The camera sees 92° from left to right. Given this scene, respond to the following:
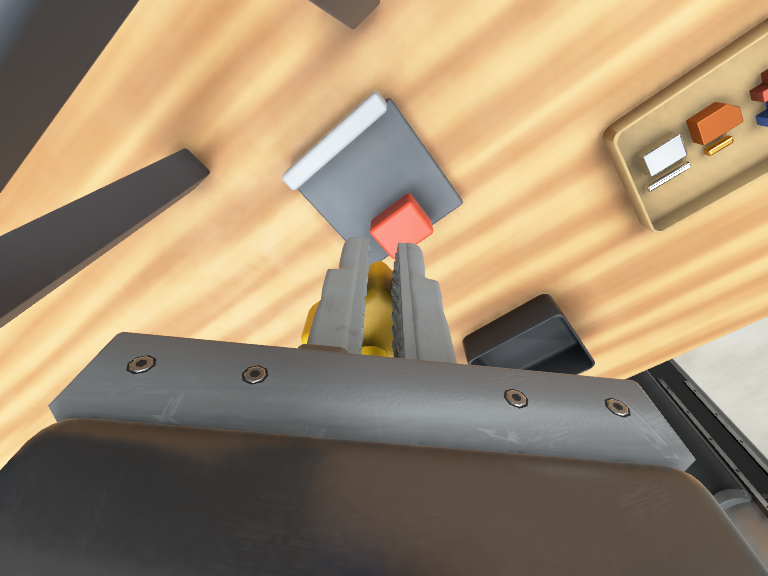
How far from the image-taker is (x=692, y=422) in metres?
0.700

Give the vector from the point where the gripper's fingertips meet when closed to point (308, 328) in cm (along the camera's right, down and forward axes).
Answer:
(-3.4, 3.1, 0.8)

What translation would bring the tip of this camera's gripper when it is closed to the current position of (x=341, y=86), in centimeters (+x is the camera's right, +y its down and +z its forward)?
(-3.6, -16.2, 15.7)

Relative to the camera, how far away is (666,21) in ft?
0.969

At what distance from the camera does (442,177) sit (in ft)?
1.156

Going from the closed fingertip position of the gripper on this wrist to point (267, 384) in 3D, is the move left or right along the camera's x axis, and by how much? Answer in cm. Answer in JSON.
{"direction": "left", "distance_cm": 2.0}

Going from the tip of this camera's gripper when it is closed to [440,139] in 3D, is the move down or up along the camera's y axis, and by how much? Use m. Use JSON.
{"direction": "up", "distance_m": 0.125}

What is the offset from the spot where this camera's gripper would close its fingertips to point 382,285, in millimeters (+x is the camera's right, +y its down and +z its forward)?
(1, 11, -6)

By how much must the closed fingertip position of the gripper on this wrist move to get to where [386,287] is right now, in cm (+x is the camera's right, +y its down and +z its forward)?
(0.2, 1.2, -0.5)

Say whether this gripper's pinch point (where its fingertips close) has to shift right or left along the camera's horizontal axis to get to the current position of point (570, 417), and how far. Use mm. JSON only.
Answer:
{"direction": "right", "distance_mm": 36}

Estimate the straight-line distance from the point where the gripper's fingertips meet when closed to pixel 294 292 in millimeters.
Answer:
291

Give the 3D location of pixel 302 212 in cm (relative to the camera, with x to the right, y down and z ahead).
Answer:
(-8.4, -7.8, 38.2)

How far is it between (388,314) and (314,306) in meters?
0.045

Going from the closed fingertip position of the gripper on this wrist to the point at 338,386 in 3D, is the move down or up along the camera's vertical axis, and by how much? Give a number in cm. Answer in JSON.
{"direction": "down", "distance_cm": 3.1}

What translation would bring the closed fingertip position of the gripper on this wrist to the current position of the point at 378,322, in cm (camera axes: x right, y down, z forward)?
(-0.1, 2.7, -0.1)

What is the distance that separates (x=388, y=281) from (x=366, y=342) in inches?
1.16

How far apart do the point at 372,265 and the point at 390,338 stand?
35 mm

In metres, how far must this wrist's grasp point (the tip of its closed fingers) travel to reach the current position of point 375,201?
0.214

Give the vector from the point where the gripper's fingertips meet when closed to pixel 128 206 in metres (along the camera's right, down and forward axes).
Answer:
(-0.173, -0.043, 0.089)

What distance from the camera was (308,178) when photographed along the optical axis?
33.0 cm
